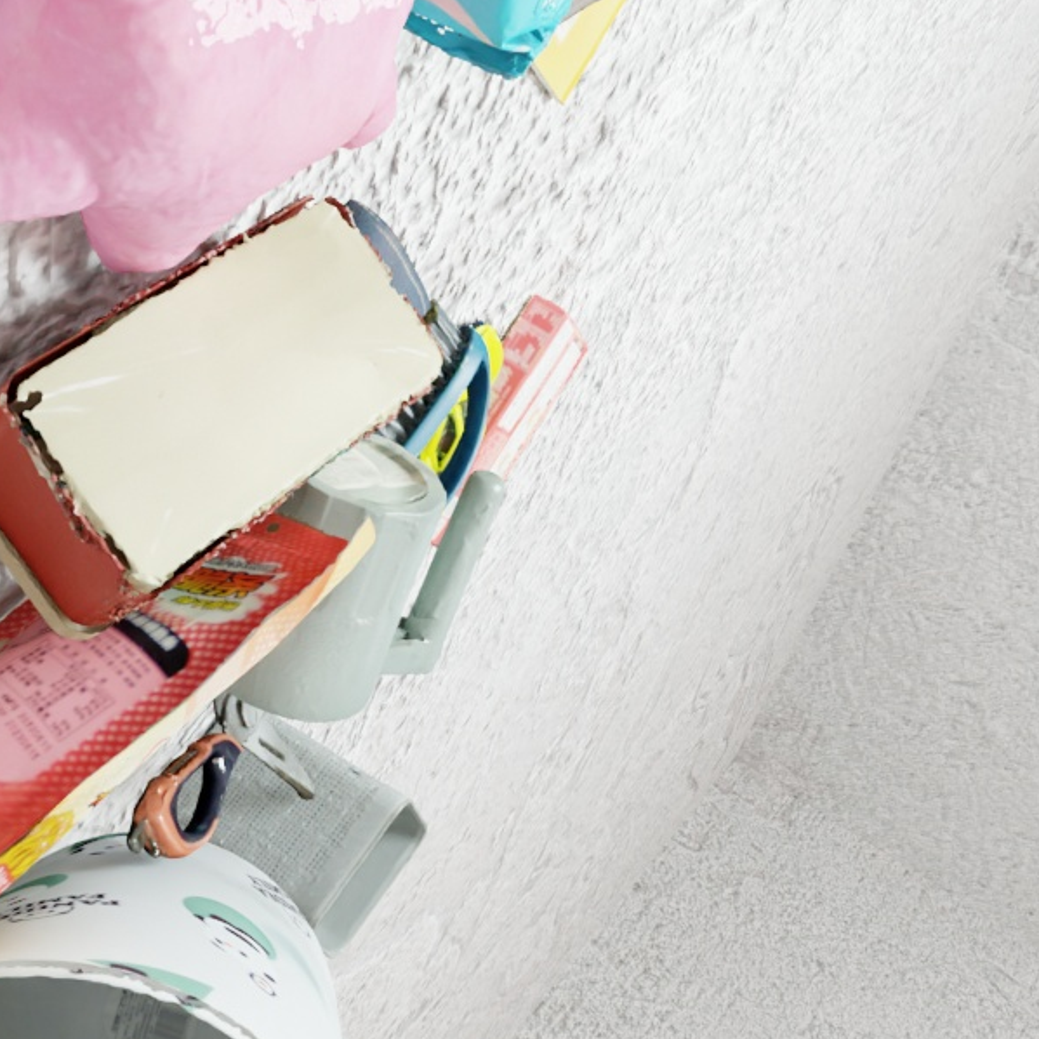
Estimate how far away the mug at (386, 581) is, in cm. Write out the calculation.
Endpoints: (396, 444), (303, 722)
True span ≈ 12.6 cm
Span in pixels = √((396 − 303)² + (722 − 444)²) = 293 px
Focal length ≈ 1590 px
Depth = focal length × true span / span in pixels = 1590 × 12.6 / 293 = 68.4 cm
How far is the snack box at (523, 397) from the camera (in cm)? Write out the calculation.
Endpoints: (569, 314), (472, 469)
True span ≈ 10.7 cm
Span in pixels = √((569 − 472)² + (469 − 314)²) = 183 px
Depth = focal length × true span / span in pixels = 1590 × 10.7 / 183 = 93.0 cm
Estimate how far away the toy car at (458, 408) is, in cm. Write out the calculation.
Endpoints: (493, 327), (437, 473)
True span ≈ 8.4 cm
Span in pixels = √((493 − 437)² + (473 − 327)²) = 156 px
Depth = focal length × true span / span in pixels = 1590 × 8.4 / 156 = 85.6 cm
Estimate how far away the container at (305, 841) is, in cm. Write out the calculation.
Endpoints: (213, 726), (406, 864)
True span ≈ 12.9 cm
Span in pixels = √((406 − 213)² + (864 − 726)²) = 237 px
Depth = focal length × true span / span in pixels = 1590 × 12.9 / 237 = 86.5 cm
